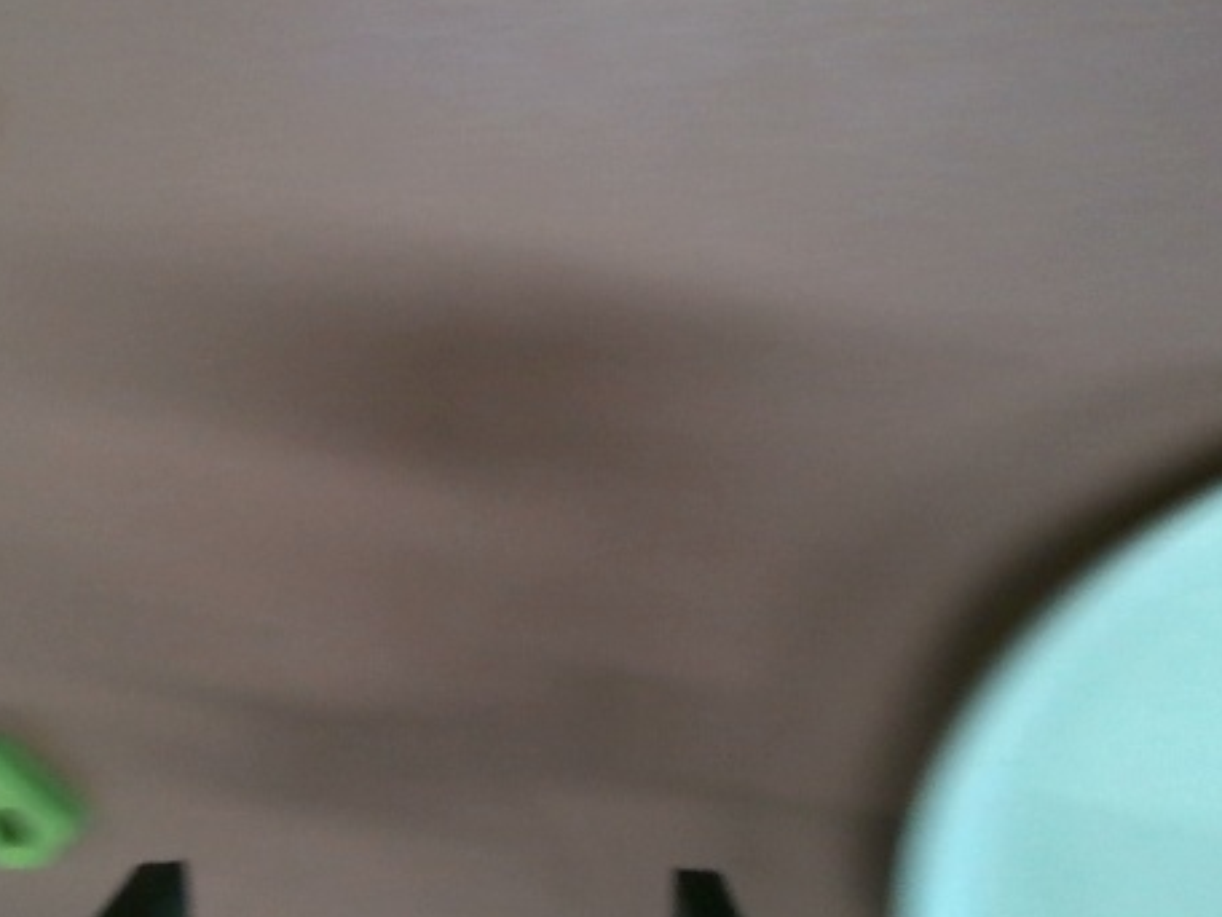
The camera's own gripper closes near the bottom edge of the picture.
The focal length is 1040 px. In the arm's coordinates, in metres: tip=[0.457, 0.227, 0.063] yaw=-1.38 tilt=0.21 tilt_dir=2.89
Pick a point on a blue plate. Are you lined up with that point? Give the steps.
Blue plate: at (1132, 800)
Where the gripper would land: (481, 711)
Gap right in the image ≈ 0.136 m
Gap up in the image ≈ -0.011 m
Image right, in the arm's axes = (cos(yaw), sin(yaw)) = (cos(-1.38), sin(-1.38)) = (0.190, -0.982)
Image up, in the arm's axes = (-sin(yaw), cos(yaw)) = (0.982, 0.190)
Move = gap right × image right + gap up × image up = 0.136 × (0.190, -0.982) + (-0.011) × (0.982, 0.190) = (0.015, -0.136) m
Goal = tip + move = (0.457, 0.227) + (0.015, -0.136) = (0.472, 0.091) m
Distance to move = √(0.015² + (-0.136)²) = 0.137 m
Lined up (within 0.02 m)? 0.137 ≥ 0.02, so no
